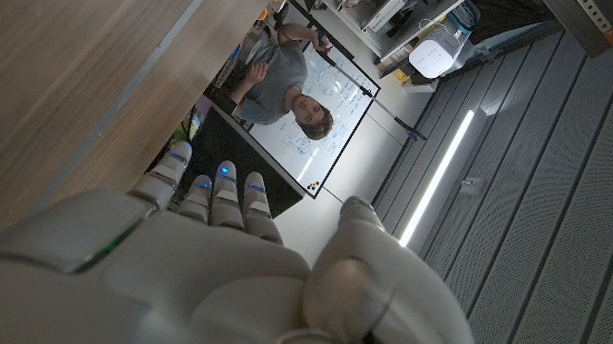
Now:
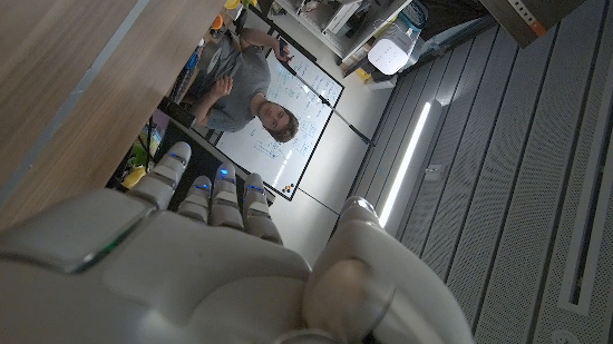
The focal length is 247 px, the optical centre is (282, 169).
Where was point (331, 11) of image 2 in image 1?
[373, 9]
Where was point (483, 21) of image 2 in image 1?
[544, 26]
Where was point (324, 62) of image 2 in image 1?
[361, 61]
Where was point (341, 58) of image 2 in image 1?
[379, 57]
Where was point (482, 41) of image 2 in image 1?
[541, 48]
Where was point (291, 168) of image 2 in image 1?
[317, 166]
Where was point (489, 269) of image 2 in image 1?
[527, 296]
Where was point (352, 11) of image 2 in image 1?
[397, 9]
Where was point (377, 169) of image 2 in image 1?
[407, 176]
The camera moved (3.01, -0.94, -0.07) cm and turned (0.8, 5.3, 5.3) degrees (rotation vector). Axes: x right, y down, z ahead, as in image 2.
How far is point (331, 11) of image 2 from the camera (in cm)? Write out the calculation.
Same point in image 1: (373, 9)
Lens distortion: small, but non-square pixels can throw off triangulation
Depth ≈ 244.6 cm
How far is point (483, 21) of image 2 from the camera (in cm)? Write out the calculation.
Same point in image 1: (544, 26)
Lens distortion: small, but non-square pixels can throw off triangulation
Depth ≈ 217.3 cm
